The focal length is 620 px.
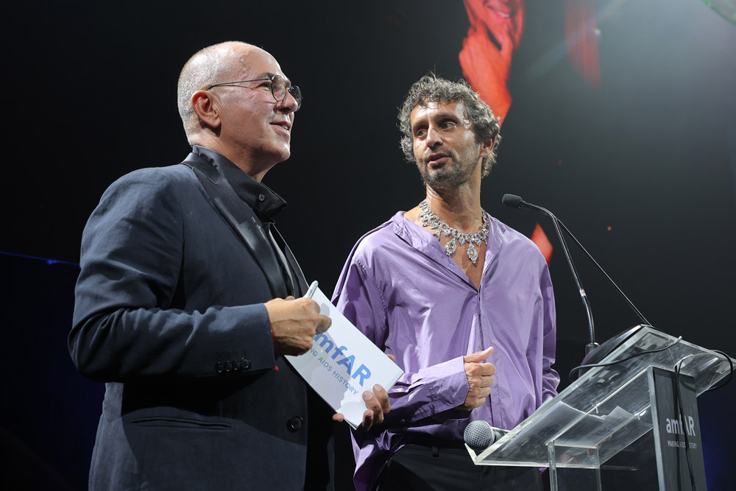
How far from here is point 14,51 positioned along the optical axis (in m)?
2.46

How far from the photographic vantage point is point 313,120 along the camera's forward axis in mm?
3268

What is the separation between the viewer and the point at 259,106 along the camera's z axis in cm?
169

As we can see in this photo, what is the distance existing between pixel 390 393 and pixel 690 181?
8.87ft

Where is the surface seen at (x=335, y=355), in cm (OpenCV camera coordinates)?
(-7, 24, 135)

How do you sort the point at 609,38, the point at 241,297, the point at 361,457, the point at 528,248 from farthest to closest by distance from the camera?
the point at 609,38 > the point at 528,248 > the point at 361,457 > the point at 241,297

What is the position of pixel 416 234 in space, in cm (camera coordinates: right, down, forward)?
(17, -4, 223)

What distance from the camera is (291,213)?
3.25 meters

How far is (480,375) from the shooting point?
1.73 m

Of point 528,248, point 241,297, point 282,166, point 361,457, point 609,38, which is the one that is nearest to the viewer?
point 241,297

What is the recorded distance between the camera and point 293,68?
10.4 ft

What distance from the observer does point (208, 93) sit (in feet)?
5.57

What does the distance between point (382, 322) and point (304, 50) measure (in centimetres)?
168

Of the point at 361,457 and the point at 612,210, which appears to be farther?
the point at 612,210

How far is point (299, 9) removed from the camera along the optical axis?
3.13m

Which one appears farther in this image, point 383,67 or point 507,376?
point 383,67

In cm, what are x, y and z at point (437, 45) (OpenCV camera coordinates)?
(39, -112, 350)

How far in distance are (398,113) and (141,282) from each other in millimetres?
2454

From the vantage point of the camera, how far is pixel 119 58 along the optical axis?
2.69 metres

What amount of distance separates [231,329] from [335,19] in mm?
2477

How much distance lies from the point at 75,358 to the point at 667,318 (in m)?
3.30

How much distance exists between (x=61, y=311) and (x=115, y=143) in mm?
746

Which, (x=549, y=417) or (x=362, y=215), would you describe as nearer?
(x=549, y=417)
